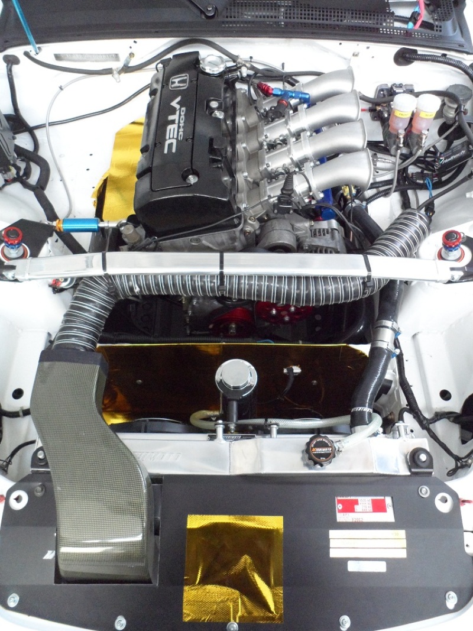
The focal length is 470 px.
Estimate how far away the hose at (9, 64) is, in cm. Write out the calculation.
Opposite edges: (11, 54), (33, 152)
Real size ≈ 23.4 cm
Size in pixels = sqrt((33 - 11)^2 + (152 - 54)^2) = 100 px
Distance from the camera = focal length * real size / size in pixels = 470 * 23.4 / 100 = 110.0 cm
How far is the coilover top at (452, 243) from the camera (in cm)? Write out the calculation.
Opposite edges: (451, 229), (451, 261)
Real size ≈ 6.7 cm
Size in pixels = 261 - 229 = 32 px
Distance from the camera = focal length * real size / size in pixels = 470 * 6.7 / 32 = 98.4 cm
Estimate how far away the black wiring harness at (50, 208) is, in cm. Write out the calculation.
Opposite edges: (28, 149), (72, 253)
Real size ≈ 26.0 cm
Size in pixels = sqrt((72 - 28)^2 + (253 - 149)^2) = 113 px
Distance from the camera = focal length * real size / size in pixels = 470 * 26.0 / 113 = 108.1 cm
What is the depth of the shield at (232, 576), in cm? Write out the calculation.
Opposite edges: (232, 515), (232, 622)
Real size ≈ 17.5 cm
Size in pixels = 622 - 515 = 107 px
Distance from the camera = focal length * real size / size in pixels = 470 * 17.5 / 107 = 76.9 cm
